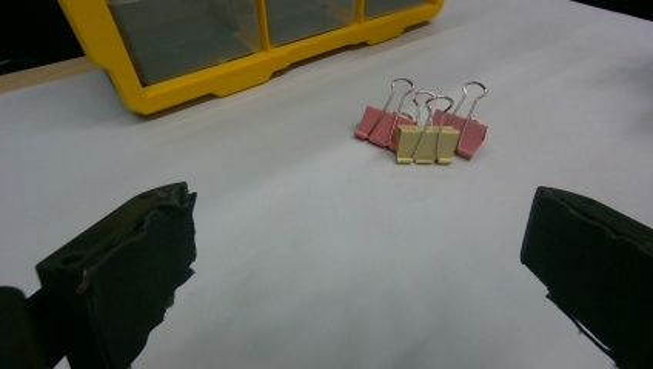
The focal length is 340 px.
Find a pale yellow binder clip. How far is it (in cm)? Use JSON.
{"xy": [427, 142], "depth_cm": 24.4}
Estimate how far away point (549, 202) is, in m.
0.080
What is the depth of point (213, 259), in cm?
19.5
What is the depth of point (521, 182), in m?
0.243
